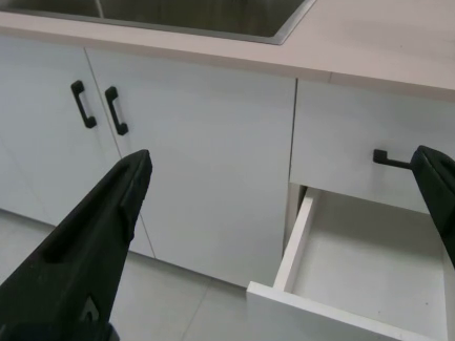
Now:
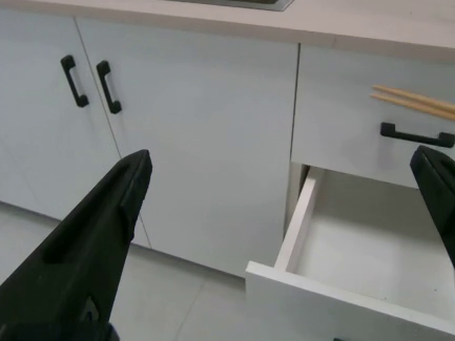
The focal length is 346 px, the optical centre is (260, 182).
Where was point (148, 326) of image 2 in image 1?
[152, 334]
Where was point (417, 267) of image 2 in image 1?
[410, 281]
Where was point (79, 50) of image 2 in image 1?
[88, 77]
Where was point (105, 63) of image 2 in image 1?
[113, 89]
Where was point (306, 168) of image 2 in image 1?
[304, 188]
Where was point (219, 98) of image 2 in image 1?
[221, 123]
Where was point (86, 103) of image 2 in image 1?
[94, 124]
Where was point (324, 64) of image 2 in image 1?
[320, 96]
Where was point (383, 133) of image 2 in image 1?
[375, 160]
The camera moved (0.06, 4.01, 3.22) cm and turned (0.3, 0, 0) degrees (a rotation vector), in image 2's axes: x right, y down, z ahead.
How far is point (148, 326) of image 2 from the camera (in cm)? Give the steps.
In image 1: (152, 334)
Lens distortion: small
Without the rotation = (152, 334) rotated by (-0.3, 0, 0) degrees = (152, 336)
Shift in y = 336 - 326 = 10 px
Pixels from centre = 336 - 182 = 154 px
Depth = (focal length * move down - pixels from centre * move ahead) / shift = (346 * 4.01 - 154 * 3.22) / 10 = (1387.46 - 495.88) / 10 = 891.58 / 10 = 89.2 cm
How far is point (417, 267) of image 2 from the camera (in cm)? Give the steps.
In image 1: (410, 281)
Lens distortion: small
Without the rotation = (410, 281) rotated by (-0.3, 0, 0) degrees = (410, 283)
Shift in y = 283 - 267 = 16 px
Pixels from centre = 283 - 182 = 101 px
Depth = (focal length * move down - pixels from centre * move ahead) / shift = (346 * 4.01 - 101 * 3.22) / 16 = (1387.46 - 325.22) / 16 = 1062.24 / 16 = 66.4 cm
